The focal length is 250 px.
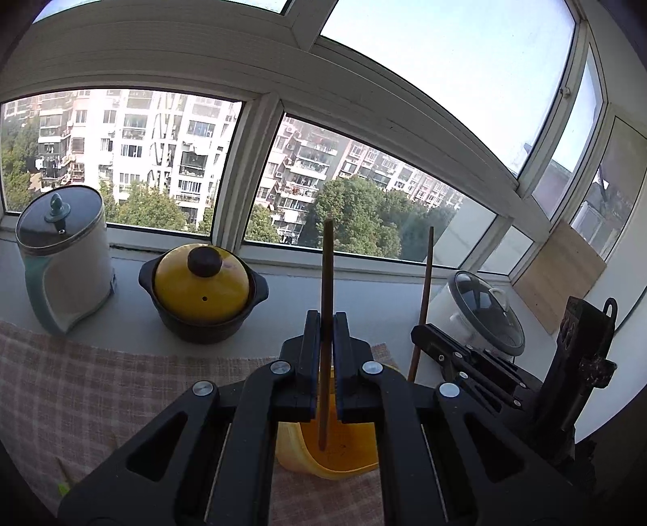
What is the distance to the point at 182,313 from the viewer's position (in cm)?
27.7

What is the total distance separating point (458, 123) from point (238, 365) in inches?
26.53

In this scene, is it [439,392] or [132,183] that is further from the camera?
[132,183]

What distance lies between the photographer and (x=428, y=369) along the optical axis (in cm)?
47.1

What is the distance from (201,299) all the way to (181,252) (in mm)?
92

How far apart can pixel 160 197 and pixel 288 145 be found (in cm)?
26.6

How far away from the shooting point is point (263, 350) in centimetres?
37.4

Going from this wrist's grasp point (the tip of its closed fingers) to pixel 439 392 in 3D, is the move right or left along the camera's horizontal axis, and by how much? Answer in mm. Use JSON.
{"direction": "right", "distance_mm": 37}

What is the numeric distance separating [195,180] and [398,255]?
59.2 cm

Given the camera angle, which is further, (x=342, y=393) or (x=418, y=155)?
(x=418, y=155)

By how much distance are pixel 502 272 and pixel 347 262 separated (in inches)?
45.02

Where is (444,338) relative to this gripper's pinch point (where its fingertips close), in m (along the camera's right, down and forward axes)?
(0.095, 0.031, 0.043)

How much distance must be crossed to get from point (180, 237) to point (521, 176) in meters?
1.091

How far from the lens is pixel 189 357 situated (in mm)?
305

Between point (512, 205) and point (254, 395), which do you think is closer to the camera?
point (254, 395)

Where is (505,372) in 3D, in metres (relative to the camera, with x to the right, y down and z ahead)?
(0.152, 0.098, 0.151)

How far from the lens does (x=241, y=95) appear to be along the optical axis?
303mm

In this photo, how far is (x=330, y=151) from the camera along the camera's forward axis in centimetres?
45.4

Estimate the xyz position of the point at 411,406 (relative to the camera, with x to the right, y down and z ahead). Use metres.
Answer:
(0.025, 0.044, 0.060)

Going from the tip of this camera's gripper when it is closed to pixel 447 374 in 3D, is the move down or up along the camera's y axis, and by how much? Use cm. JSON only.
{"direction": "down", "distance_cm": 4.6}

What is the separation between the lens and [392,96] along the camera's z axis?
34.0 cm

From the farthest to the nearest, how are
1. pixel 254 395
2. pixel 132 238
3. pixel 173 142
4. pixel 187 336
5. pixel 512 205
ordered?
pixel 512 205 → pixel 132 238 → pixel 173 142 → pixel 187 336 → pixel 254 395

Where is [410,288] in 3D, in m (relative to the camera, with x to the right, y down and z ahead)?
(0.259, 0.099, 0.717)

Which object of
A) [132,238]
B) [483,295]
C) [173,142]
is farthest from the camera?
[483,295]

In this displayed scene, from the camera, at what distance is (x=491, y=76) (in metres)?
0.407

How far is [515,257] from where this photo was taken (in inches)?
45.62

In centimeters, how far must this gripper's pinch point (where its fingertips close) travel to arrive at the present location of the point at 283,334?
31.0
